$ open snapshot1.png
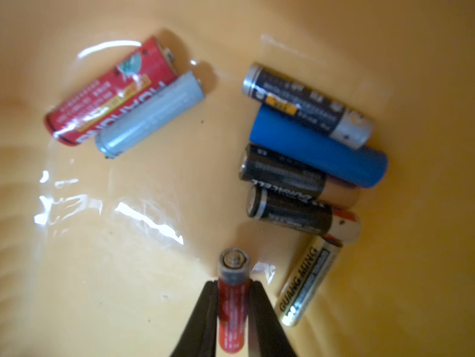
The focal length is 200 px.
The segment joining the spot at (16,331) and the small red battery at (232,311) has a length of 0.121 metres.
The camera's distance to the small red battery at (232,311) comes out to 0.088 metres.
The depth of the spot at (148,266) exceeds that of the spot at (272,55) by 0.024 metres.
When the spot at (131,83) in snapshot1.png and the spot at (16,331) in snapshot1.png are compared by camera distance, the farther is the spot at (16,331) in snapshot1.png.
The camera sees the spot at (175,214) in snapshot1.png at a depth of 0.090 metres.
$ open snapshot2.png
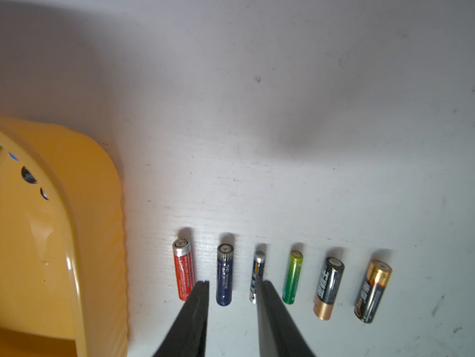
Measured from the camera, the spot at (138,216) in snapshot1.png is 0.089 metres away.
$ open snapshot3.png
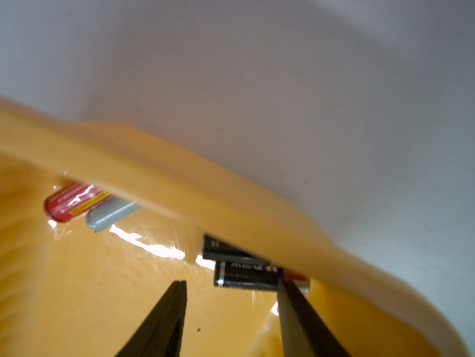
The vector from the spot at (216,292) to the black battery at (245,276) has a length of 0.030 metres.
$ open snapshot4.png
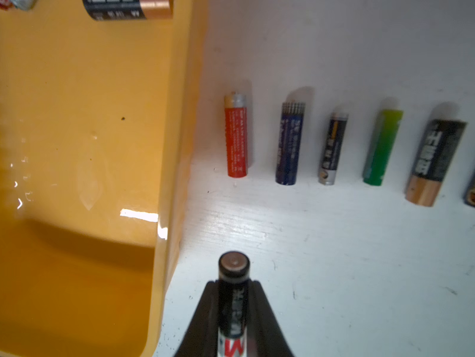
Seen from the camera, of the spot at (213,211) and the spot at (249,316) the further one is the spot at (213,211).
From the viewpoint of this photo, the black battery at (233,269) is 0.079 metres away.
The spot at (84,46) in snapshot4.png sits 0.119 metres from the camera.
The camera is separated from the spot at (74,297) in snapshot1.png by 0.099 metres.
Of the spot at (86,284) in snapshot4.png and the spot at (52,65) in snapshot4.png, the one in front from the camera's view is the spot at (52,65) in snapshot4.png.
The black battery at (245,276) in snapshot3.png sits 0.094 metres from the camera.
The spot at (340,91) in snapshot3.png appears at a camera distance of 0.089 metres.
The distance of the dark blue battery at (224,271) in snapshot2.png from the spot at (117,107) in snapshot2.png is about 0.137 metres.
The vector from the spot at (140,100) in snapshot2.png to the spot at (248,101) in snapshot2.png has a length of 0.074 metres.
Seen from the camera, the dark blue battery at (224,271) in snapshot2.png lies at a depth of 0.156 metres.
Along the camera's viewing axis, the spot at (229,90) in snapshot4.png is 0.125 metres out.
